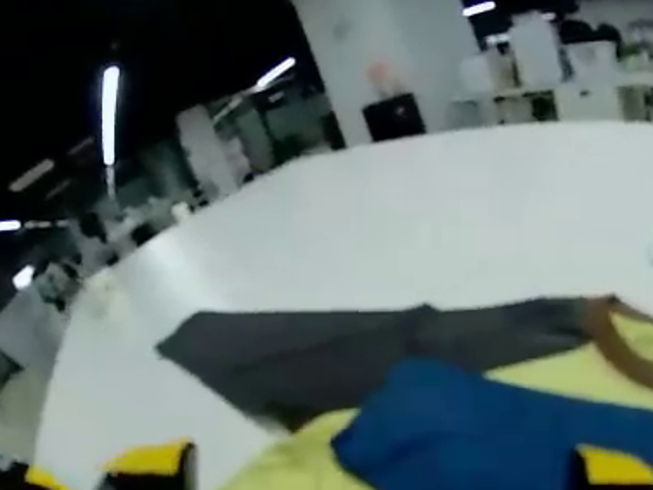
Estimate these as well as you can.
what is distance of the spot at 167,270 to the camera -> 781 mm.
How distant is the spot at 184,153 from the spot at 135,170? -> 808 mm.
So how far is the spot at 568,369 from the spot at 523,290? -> 99 mm.
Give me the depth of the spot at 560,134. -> 652 mm.
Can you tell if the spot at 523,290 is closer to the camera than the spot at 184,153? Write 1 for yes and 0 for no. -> 1
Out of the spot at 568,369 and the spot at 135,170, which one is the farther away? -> The spot at 135,170.
